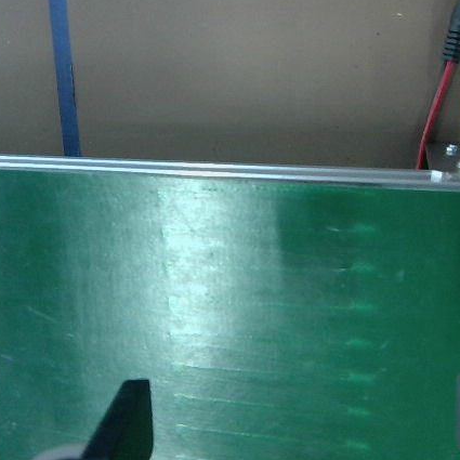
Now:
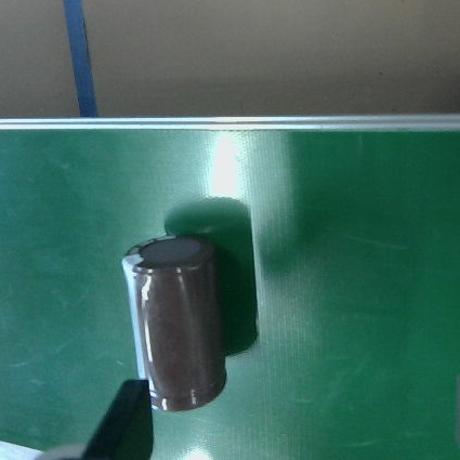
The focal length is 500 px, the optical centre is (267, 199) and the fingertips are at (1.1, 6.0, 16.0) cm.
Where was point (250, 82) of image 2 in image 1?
[225, 130]
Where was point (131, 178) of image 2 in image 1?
[113, 215]
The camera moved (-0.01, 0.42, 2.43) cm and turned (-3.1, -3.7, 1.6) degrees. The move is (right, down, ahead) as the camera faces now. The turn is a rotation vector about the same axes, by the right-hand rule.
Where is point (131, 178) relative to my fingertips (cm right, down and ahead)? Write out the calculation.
Match in image 1: (113, 215)
Lens distortion: small
Corrected for the turn = (113, 215) rotated by (3.1, 3.7, -1.6) degrees = (148, 192)
Shift in x = 148 − 131 = 17 px
Pixels from centre = 148 − 267 = -119 px
Depth = (focal length × move right − pixels from centre × move ahead) ÷ shift = (500 × (-0.01) − (-119) × 2.43) ÷ 17 = (-5 − (-289.17)) ÷ 17 = 284.17 ÷ 17 = 16.7 cm
Right of the camera = (x − centre x) × depth ÷ focal length = (131 − 267) × 16.7 ÷ 500 = -4.5 cm
Down from the camera = (y − centre y) × depth ÷ focal length = (178 − 199) × 16.7 ÷ 500 = -0.7 cm
Offset = (right, down, depth) − fingertips = (-4.5, -0.7, 16.7) − (1.1, 6.0, 16.0) = (-5.6, -6.7, 0.7) cm
Would closing now pinch that exact spot? no
